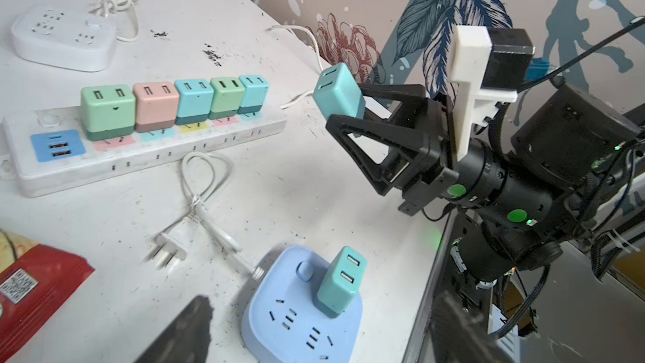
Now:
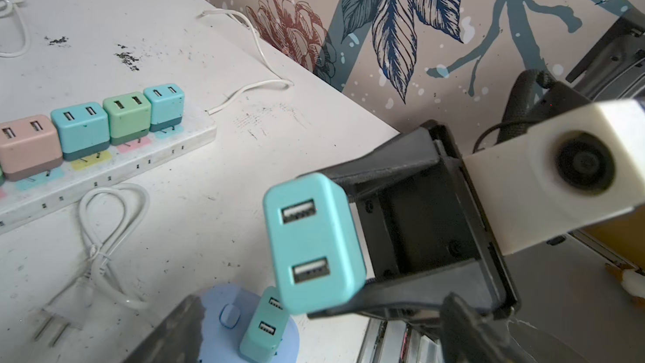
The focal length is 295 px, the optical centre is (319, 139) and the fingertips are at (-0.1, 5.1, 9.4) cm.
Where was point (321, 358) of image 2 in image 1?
[376, 331]
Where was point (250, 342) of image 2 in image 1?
[331, 286]
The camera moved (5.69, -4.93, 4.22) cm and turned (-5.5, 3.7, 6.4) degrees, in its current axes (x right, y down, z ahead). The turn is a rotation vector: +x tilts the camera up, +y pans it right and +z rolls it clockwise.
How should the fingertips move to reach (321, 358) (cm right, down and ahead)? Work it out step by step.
In image 1: (376, 331)
Lens distortion: small
With the camera's turn undone = (376, 331) rotated by (5.5, -3.7, -6.4) degrees = (372, 285)
Shift in y = 285 - 358 = -73 px
Pixels from centre = 285 - 139 = 146 px
Depth = (focal length * move down - pixels from centre * move ahead) / shift = (295 * (-4.93) - 146 * 4.22) / (-73) = (-1454.35 - 616.12) / (-73) = -2070.47 / (-73) = 28.4 cm
Right of the camera ≈ 0.1 cm
Down from the camera ≈ 19.8 cm
From the fingertips = (right, down, depth) - fingertips = (0.1, 19.8, 28.4) - (-0.1, 5.1, 9.4) = (0.2, 14.7, 19.0) cm
Between the fingers? no
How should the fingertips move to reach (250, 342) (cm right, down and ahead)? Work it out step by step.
In image 1: (331, 286)
Lens distortion: small
With the camera's turn undone = (331, 286) rotated by (5.5, -3.7, -6.4) degrees = (326, 251)
Shift in y = 251 - 342 = -91 px
Pixels from centre = 251 - 139 = 112 px
Depth = (focal length * move down - pixels from centre * move ahead) / shift = (295 * (-4.93) - 112 * 4.22) / (-91) = (-1454.35 - 472.64) / (-91) = -1926.99 / (-91) = 21.2 cm
Right of the camera ≈ -5.0 cm
Down from the camera ≈ 13.7 cm
From the fingertips = (right, down, depth) - fingertips = (-5.0, 13.7, 21.2) - (-0.1, 5.1, 9.4) = (-4.9, 8.6, 11.8) cm
Between the fingers? no
